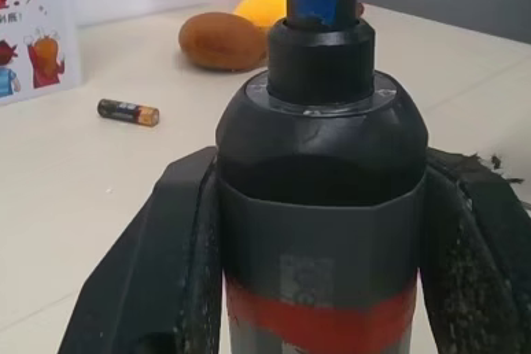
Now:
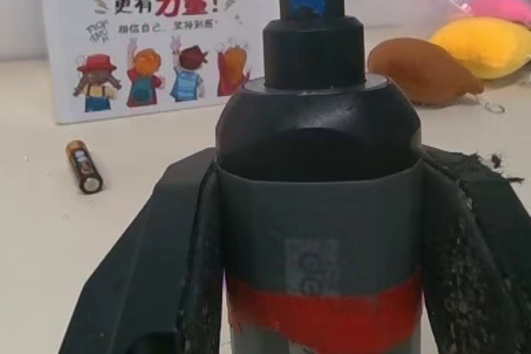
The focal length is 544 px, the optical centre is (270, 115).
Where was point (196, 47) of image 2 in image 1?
[3, 42]
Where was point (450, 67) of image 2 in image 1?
[252, 34]
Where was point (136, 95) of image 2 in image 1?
out of view
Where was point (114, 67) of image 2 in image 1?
out of view
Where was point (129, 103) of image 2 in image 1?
out of view
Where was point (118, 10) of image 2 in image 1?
out of view
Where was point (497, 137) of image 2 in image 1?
hidden
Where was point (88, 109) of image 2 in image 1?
out of view
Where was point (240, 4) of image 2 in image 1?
out of view
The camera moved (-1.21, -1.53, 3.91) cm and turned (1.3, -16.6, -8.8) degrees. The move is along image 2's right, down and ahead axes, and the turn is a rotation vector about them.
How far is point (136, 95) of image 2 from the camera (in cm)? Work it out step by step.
Same point in image 1: out of view, so can't triangulate
Depth by eye ≈ 41.4 cm
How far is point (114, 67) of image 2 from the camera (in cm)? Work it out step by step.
Same point in image 1: out of view, so can't triangulate
Depth by eye ≈ 39.7 cm
